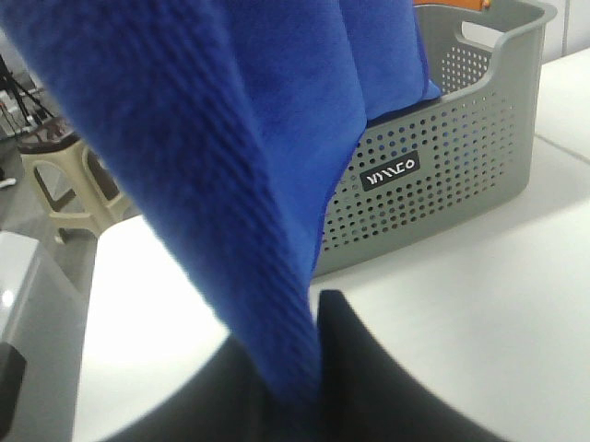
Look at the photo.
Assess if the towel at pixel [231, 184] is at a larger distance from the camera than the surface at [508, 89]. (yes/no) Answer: No.
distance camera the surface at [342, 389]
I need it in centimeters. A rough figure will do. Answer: Approximately 8 cm.
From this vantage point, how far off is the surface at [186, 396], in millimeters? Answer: Approximately 72 mm.
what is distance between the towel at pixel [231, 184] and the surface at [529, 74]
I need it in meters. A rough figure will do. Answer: Approximately 0.41 m.
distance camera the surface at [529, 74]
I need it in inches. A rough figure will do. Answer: Approximately 16 in.
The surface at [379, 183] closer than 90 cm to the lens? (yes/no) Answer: Yes.
